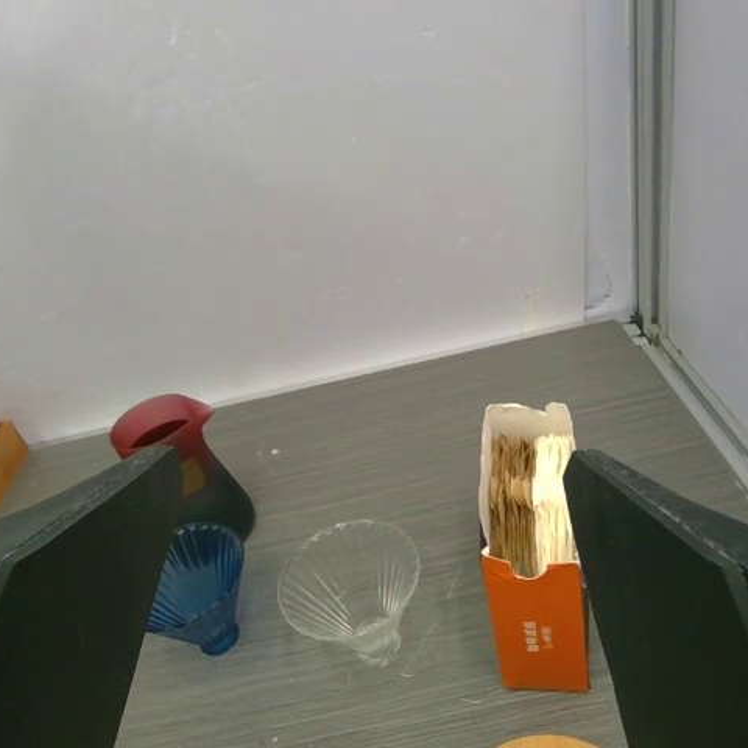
Does the orange filter box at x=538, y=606 appear on the left or right relative to the tool tip?
right
Estimate how much forward motion is left before the fingertips draw level with the orange filter box. Give it in cm. Just the number.
6.0
